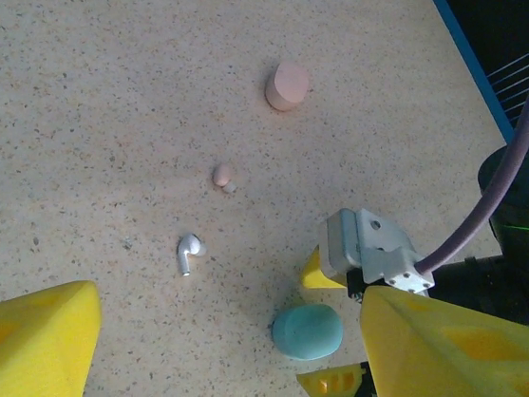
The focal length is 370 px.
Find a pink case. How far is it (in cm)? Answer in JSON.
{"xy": [287, 85], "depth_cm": 39.3}
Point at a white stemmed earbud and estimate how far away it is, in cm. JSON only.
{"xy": [189, 251], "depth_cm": 29.6}
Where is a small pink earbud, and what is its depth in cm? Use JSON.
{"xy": [223, 176], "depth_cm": 33.8}
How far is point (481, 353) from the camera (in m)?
0.064
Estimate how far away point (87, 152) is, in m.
0.298
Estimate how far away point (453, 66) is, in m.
0.628
